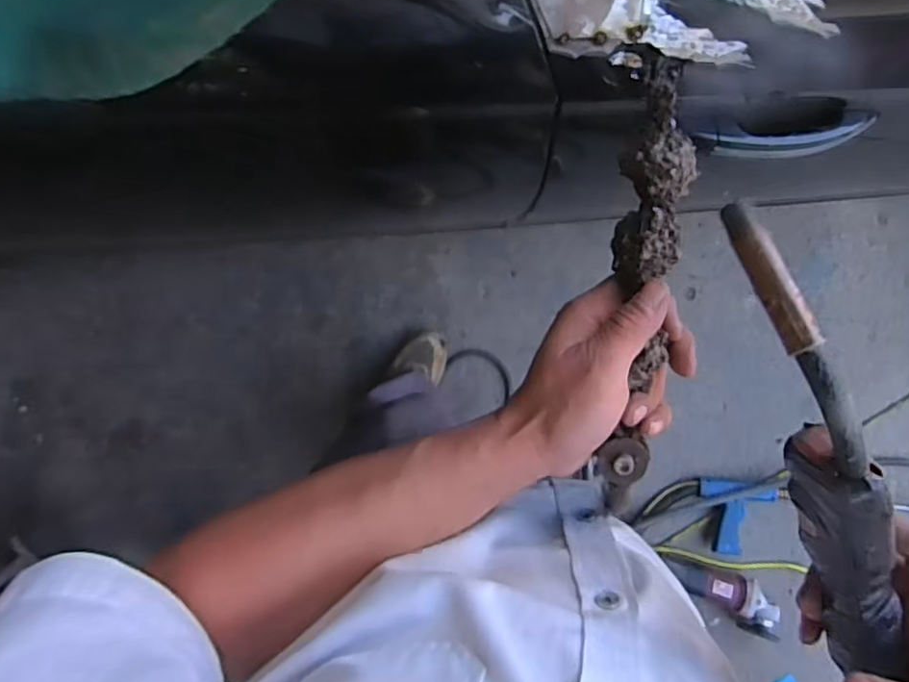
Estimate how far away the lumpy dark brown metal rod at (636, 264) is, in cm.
38.2
